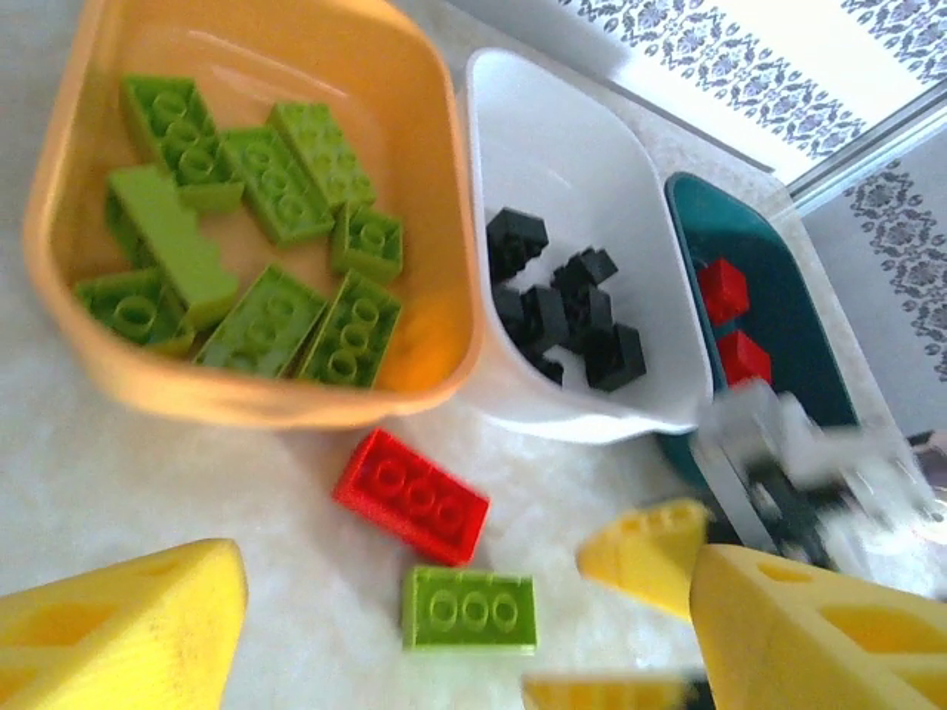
closer to camera (the orange-yellow bin near (428,224) vs the lime green brick near (469,608)): the lime green brick
distance camera to the teal bin near (784,295): 48.3 cm
the lime green brick near (469,608) - width: 3.2 cm
range to the white bin near (592,164): 43.1 cm
